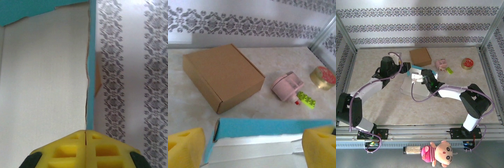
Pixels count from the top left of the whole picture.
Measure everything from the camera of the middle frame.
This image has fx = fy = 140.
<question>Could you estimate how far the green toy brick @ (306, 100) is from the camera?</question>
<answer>44.5 centimetres</answer>
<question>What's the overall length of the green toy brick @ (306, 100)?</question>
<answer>6.7 centimetres</answer>
